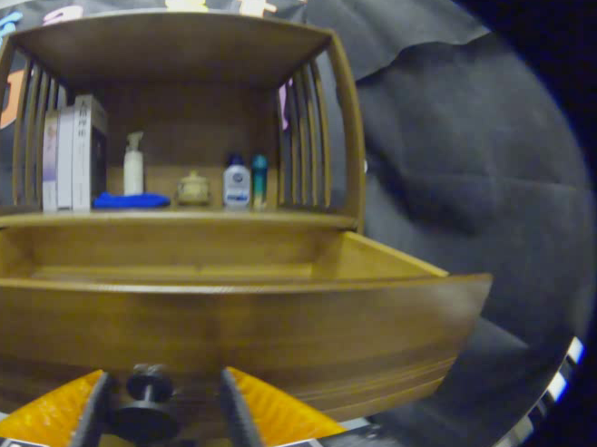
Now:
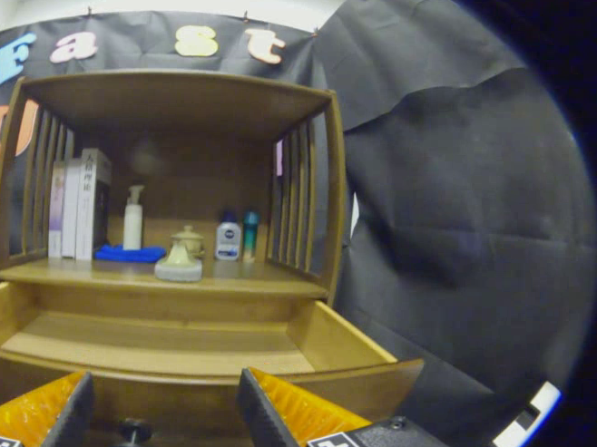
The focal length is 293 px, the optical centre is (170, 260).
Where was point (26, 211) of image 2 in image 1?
[17, 165]
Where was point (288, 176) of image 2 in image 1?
[295, 117]
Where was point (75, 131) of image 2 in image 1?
[67, 87]
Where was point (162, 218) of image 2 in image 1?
[164, 166]
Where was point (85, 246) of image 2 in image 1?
[83, 194]
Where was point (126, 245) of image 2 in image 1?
[127, 191]
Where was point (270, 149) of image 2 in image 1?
[273, 95]
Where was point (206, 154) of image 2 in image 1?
[206, 101]
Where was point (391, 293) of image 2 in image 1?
[408, 245]
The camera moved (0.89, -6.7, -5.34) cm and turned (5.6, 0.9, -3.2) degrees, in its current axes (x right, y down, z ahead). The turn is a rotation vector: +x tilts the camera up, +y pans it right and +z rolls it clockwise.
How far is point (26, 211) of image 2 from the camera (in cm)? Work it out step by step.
Same point in image 1: (17, 165)
Lens distortion: too large to triangulate
Depth ≈ 50.2 cm
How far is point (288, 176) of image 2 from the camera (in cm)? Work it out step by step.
Same point in image 1: (295, 117)
Lens distortion: too large to triangulate
Depth ≈ 59.0 cm
